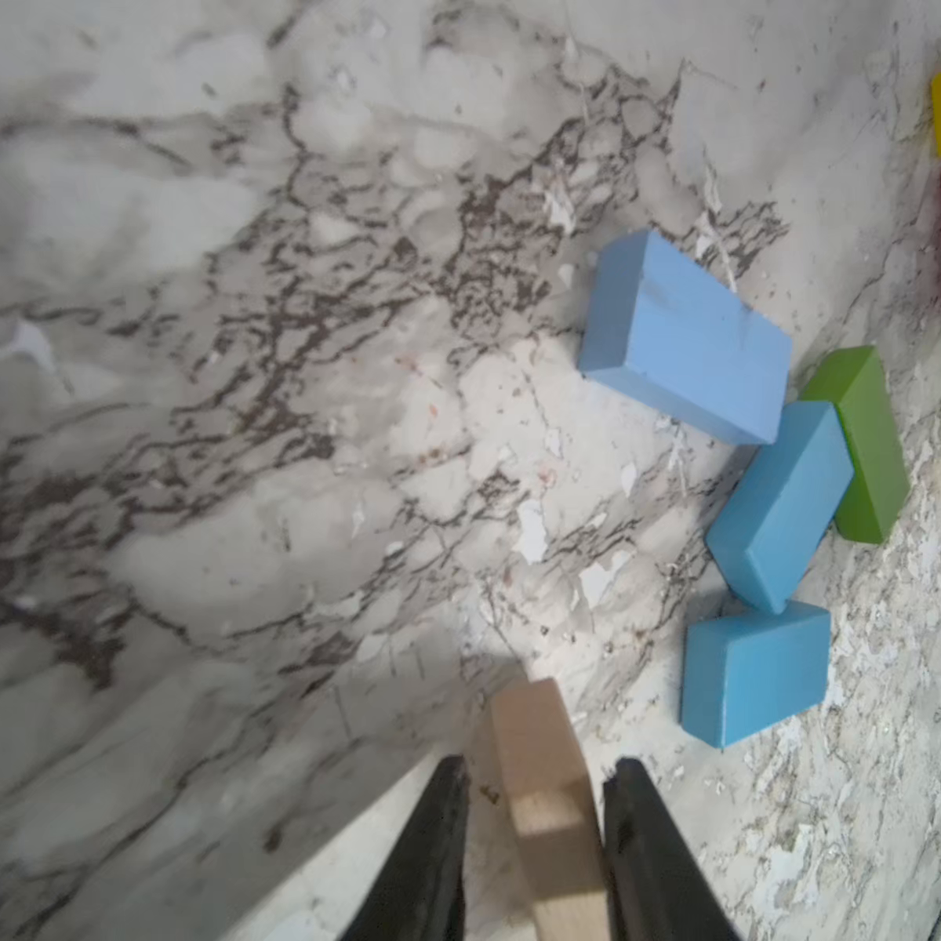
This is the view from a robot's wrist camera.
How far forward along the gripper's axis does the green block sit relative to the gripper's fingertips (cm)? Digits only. 10
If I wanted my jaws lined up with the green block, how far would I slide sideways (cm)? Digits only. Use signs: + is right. 11
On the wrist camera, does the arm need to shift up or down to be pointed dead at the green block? up
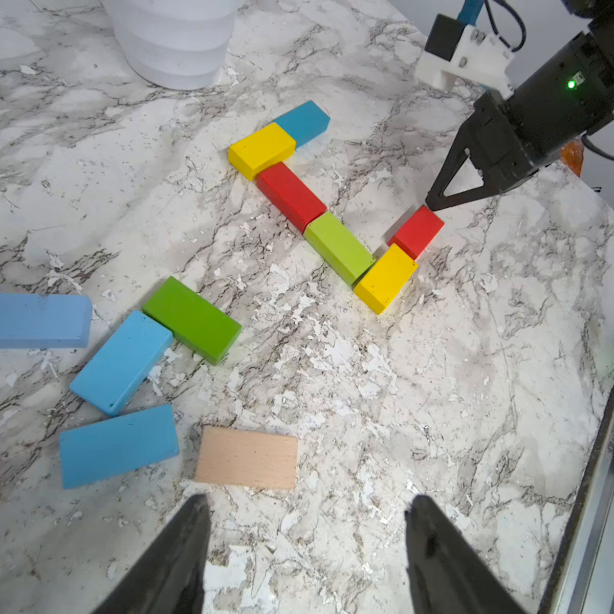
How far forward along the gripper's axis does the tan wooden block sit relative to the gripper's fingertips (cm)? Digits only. 9
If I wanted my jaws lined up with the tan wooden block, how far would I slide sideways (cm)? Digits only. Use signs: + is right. -4
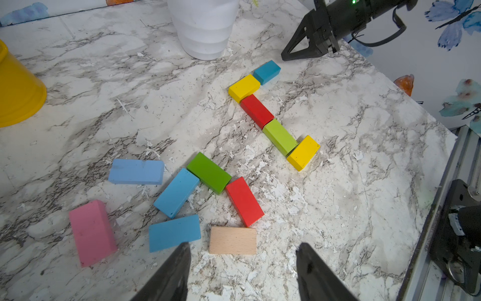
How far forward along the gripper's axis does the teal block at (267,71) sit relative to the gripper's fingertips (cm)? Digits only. 32
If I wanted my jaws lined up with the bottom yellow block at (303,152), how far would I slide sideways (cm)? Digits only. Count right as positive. 11
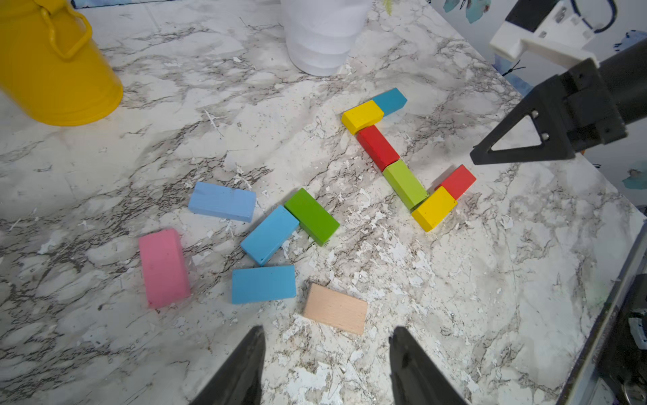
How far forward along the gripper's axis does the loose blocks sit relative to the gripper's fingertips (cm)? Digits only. 13
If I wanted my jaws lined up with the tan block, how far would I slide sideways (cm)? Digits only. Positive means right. 1
